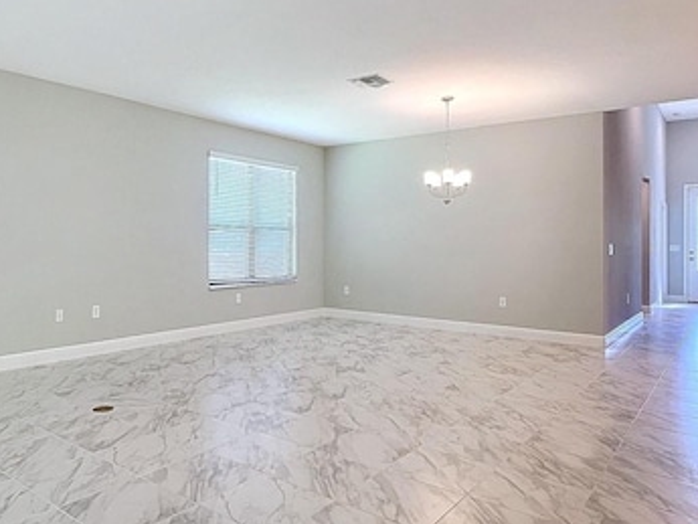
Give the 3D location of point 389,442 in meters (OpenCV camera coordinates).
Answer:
(0.22, 1.08, 3.34)

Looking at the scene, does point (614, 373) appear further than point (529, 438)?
Yes

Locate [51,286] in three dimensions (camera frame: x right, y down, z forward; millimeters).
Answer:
(-2972, 239, 4981)

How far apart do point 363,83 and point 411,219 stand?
10.0 ft

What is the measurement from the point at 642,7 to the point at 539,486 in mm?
3072

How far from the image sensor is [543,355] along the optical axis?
6.11 metres

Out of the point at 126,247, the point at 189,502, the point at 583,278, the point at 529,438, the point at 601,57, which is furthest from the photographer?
the point at 583,278

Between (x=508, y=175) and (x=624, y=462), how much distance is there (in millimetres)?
4625

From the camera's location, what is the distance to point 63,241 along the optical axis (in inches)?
200

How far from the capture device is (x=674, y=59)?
485 cm

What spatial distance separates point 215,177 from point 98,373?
308 cm

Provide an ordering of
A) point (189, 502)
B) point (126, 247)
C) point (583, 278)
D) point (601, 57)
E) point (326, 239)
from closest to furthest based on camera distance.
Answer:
point (189, 502)
point (601, 57)
point (126, 247)
point (583, 278)
point (326, 239)

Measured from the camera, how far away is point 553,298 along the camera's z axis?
6.98m

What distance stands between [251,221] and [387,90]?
2912mm

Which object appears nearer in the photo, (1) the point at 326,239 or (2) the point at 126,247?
(2) the point at 126,247

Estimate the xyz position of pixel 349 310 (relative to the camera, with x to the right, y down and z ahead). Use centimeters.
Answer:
(-6, 76, 863)

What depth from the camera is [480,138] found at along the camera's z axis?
7.40 meters

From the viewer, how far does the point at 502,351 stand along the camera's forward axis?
628 centimetres

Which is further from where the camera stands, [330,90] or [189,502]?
[330,90]

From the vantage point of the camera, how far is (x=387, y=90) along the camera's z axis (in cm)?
549

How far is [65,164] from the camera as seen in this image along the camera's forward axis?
507 centimetres

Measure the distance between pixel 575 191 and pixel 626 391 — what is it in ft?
9.31

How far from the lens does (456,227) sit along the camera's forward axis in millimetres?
7616
